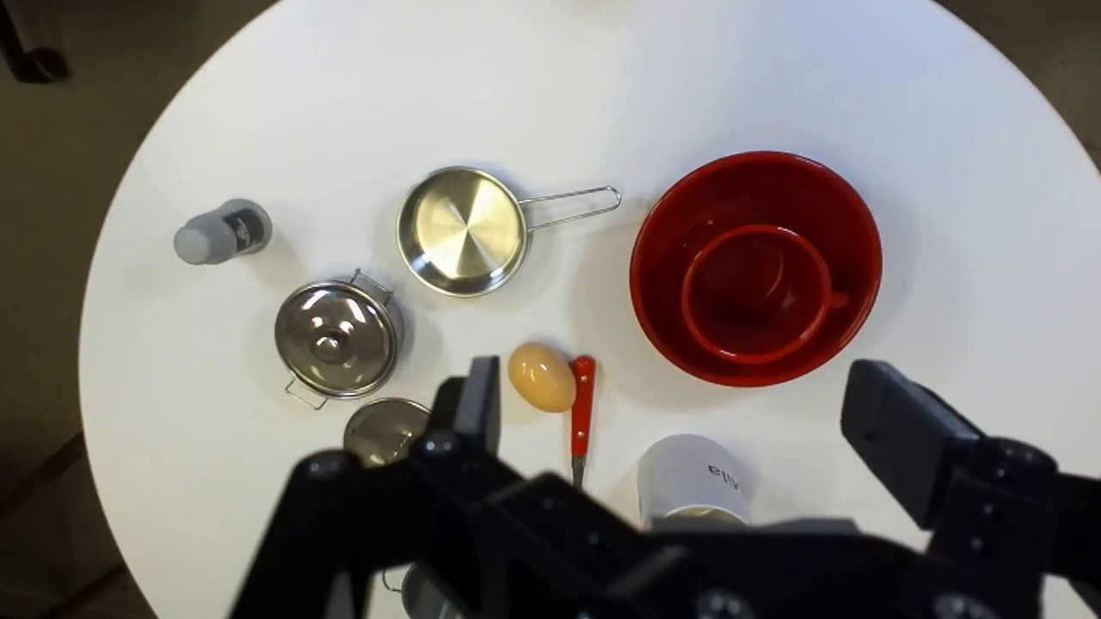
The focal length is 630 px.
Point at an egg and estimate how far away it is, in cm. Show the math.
Location: (542, 376)
Endpoints: (515, 350), (570, 406)
Span in pixels = √((570 − 515)² + (406 − 350)²) = 78 px
Physical span ≈ 6.2 cm
Distance = focal length × physical span ÷ span in pixels = 630 × 6.2 ÷ 78 = 50.1 cm
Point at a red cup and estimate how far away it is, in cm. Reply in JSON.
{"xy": [757, 293], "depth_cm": 47.2}
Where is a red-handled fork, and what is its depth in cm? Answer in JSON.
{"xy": [581, 404], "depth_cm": 51.6}
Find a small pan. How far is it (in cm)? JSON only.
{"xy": [462, 232], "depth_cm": 48.4}
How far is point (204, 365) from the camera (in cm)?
56.0
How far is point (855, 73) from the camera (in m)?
0.430
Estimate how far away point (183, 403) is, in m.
0.575
